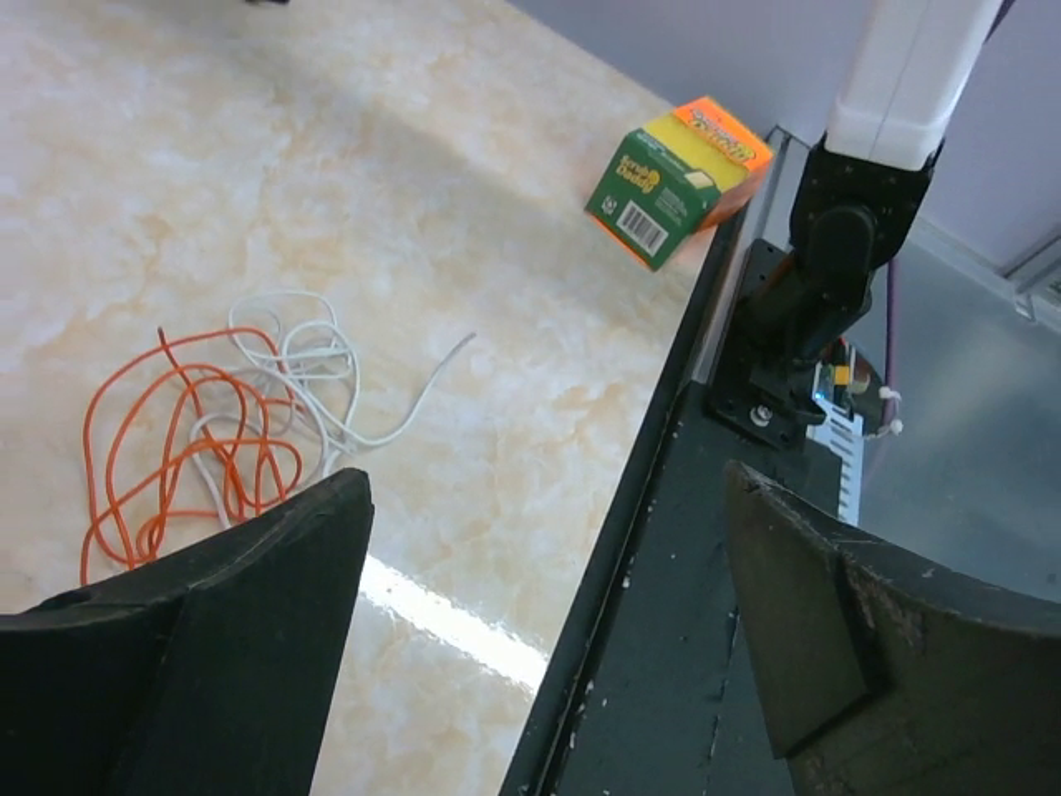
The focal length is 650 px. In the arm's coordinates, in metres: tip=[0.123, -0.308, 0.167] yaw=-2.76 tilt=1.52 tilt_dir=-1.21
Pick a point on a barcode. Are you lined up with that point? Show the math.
Barcode: pixel (635, 223)
Where the gripper would land if lowered straight down: (415, 658)
Error right in the image: about 0.111 m
Error up in the image: about 0.293 m
Image right, in the arm's axes = (cos(yaw), sin(yaw)) = (cos(-2.76), sin(-2.76)) = (-0.928, -0.372)
Image up, in the arm's axes = (-sin(yaw), cos(yaw)) = (0.372, -0.928)
Move = error right * image right + error up * image up = 0.111 * (-0.928, -0.372) + 0.293 * (0.372, -0.928) = (0.006, -0.313) m
Target = tip + move = (0.123, -0.308) + (0.006, -0.313) = (0.129, -0.621) m
Distance to move = sqrt(0.006^2 + (-0.313)^2) = 0.313 m
Lined up (within 0.02 m)? 0.313 >= 0.02, so no
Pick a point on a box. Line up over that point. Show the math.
Box: pixel (687, 169)
Where the gripper would land if lowered straight down: (415, 658)
Error right in the image: about 0.126 m
Error up in the image: about 0.298 m
Image right, in the arm's axes = (cos(yaw), sin(yaw)) = (cos(-2.76), sin(-2.76)) = (-0.928, -0.372)
Image up, in the arm's axes = (-sin(yaw), cos(yaw)) = (0.372, -0.928)
Move = error right * image right + error up * image up = 0.126 * (-0.928, -0.372) + 0.298 * (0.372, -0.928) = (-0.006, -0.323) m
Target = tip + move = (0.123, -0.308) + (-0.006, -0.323) = (0.117, -0.631) m
Distance to move = sqrt((-0.006)^2 + (-0.323)^2) = 0.323 m
Lined up before the move (within 0.02 m)? 0.323 >= 0.02, so no
